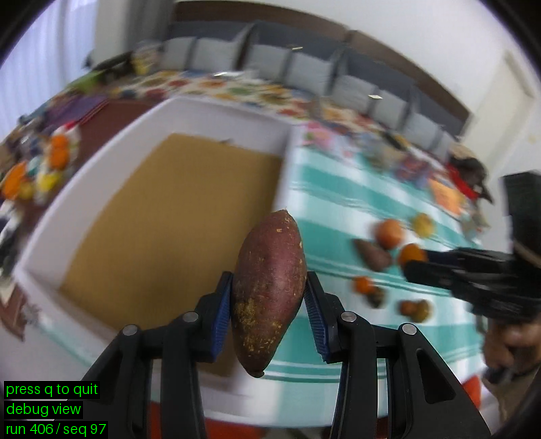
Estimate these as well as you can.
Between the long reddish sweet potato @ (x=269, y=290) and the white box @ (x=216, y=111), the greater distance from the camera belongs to the white box.
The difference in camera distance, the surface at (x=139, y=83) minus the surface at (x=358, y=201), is three hundred sixty-seven millimetres.
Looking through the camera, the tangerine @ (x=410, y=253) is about one hundred forty-four millimetres away.
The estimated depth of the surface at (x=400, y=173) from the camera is five hundred sixty-nine millimetres.
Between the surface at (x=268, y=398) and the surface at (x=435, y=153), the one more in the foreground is the surface at (x=268, y=398).
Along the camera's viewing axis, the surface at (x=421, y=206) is five hundred forty-six millimetres out.
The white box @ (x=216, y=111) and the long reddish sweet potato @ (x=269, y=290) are four hundred nineteen millimetres apart.
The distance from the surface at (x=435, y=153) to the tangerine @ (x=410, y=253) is one thousand six hundred forty-nine millimetres.
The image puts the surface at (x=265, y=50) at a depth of nine hundred fifty-four millimetres.
